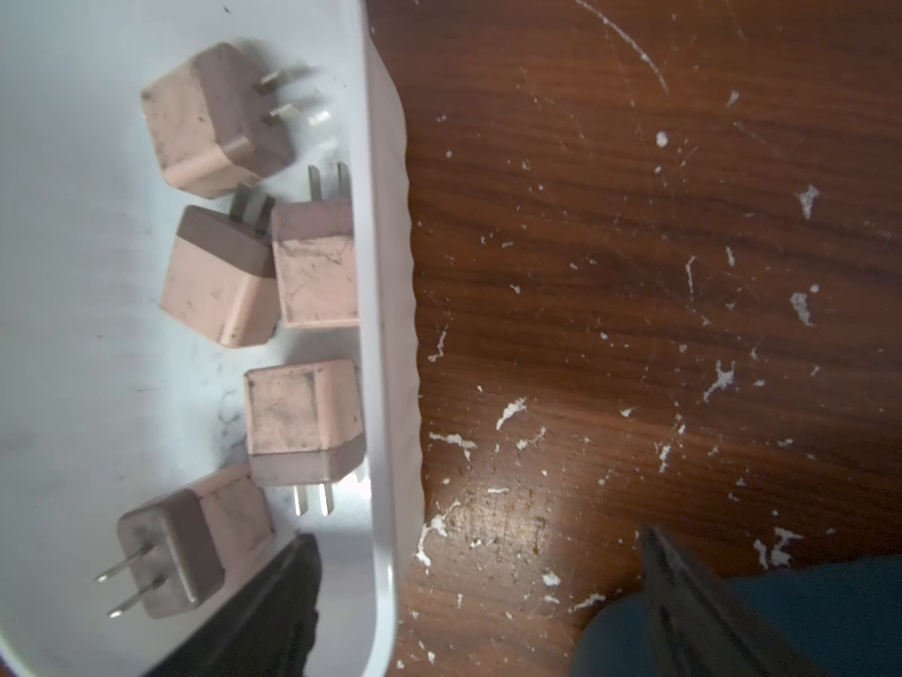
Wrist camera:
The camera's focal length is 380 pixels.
Fingertips to the white tub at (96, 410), what's the distance, in millimeters? No need to be exact. Leave out the unit.
Answer: 184
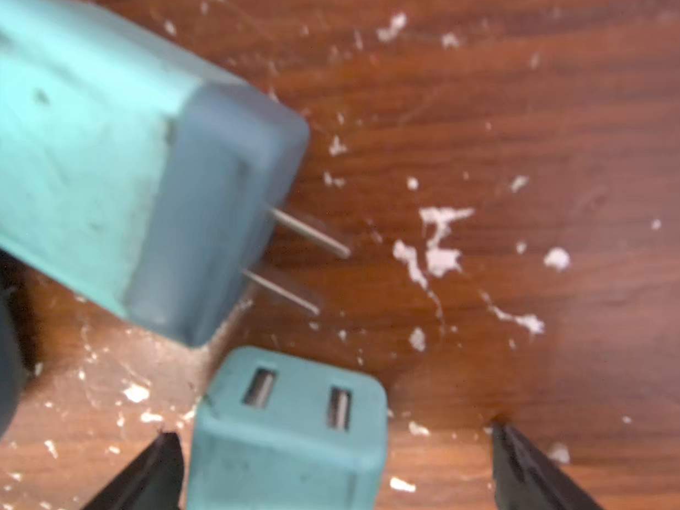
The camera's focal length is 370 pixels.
Fingertips to the teal plug at (288, 449), what's the distance, in millimeters? No need to be exact. Leave out the unit.
Answer: 26
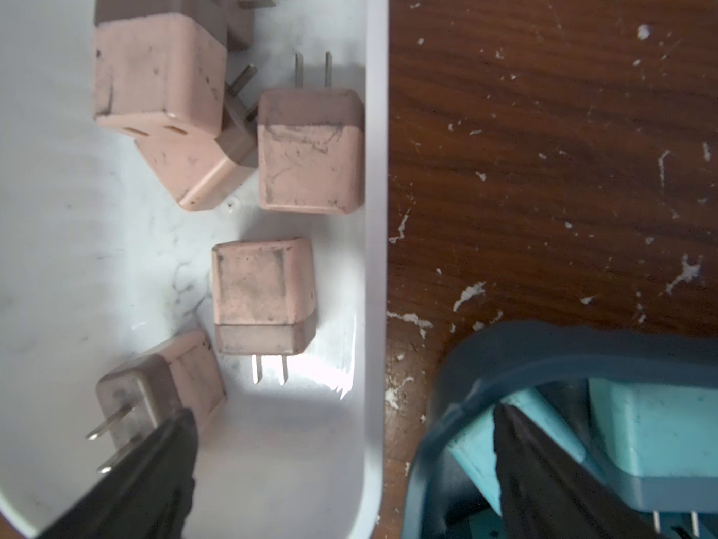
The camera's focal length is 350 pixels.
Fingertips to the white tub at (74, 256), what's the distance, in millimeters? No need to be exact. Leave out the unit.
Answer: 147
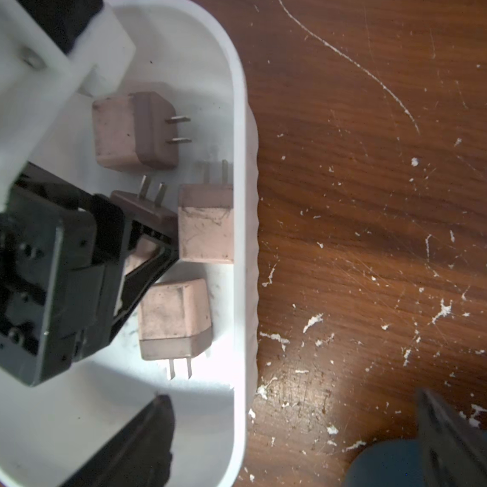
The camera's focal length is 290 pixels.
Fingertips to the white tub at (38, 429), what's the distance, in millimeters? No need to be exact. Leave out the unit.
Answer: 189
